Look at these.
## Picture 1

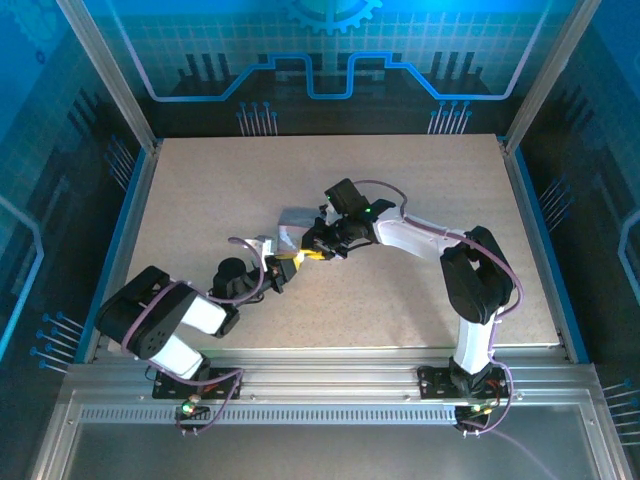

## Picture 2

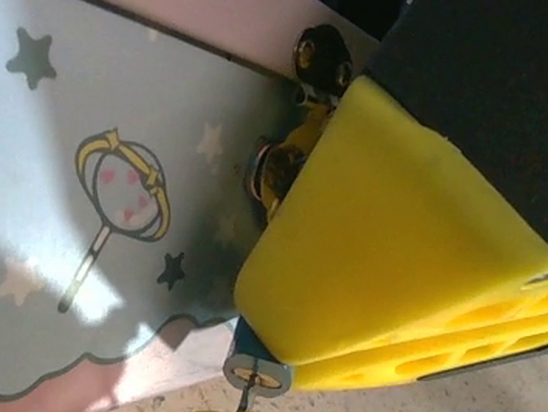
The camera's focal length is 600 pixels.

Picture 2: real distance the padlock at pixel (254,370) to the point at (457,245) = 0.038 m
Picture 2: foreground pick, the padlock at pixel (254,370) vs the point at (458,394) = the padlock at pixel (254,370)
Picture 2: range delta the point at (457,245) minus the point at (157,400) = -0.132 m
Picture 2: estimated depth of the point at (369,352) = 0.090 m
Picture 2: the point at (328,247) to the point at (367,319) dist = 0.012 m
